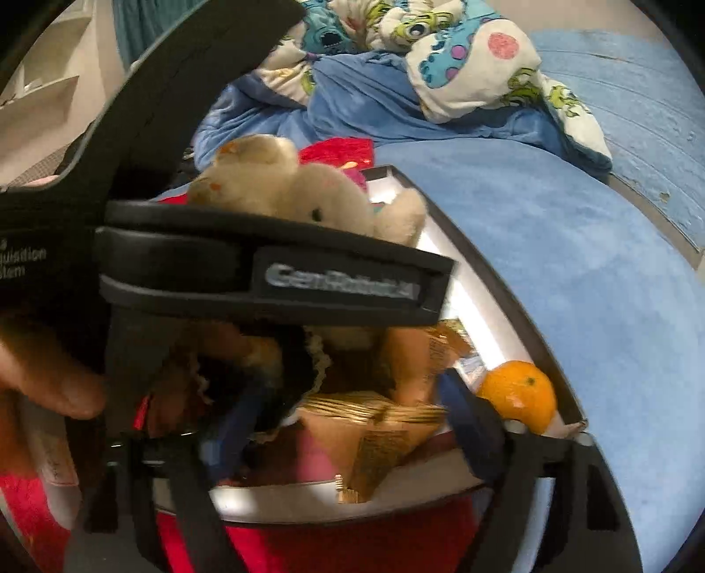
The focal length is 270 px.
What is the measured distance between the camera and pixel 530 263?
201mm

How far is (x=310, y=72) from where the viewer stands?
22.88 inches

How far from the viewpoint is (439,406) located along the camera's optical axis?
0.325 feet

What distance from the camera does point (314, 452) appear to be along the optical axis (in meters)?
0.117

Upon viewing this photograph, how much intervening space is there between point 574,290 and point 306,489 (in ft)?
0.779

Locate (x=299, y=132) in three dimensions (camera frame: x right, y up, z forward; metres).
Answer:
(-0.135, 0.436, 0.606)

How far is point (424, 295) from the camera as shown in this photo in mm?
69

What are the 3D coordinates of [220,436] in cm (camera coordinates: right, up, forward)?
(-3.9, -4.1, 6.7)

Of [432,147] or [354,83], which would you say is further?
[354,83]

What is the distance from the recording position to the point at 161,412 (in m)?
0.077

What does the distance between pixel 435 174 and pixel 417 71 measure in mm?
387

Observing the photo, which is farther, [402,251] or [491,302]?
[491,302]

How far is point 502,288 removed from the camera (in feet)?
0.441

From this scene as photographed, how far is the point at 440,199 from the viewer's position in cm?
30.9

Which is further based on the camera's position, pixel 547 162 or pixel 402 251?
pixel 547 162

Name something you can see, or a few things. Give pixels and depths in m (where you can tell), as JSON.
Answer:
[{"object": "gold-brown crinkled snack packet", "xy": [379, 437], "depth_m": 0.089}, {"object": "tangerine", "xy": [518, 392], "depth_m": 0.084}, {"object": "rabbit", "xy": [282, 185]}]

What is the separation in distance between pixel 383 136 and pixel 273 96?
33.3 centimetres
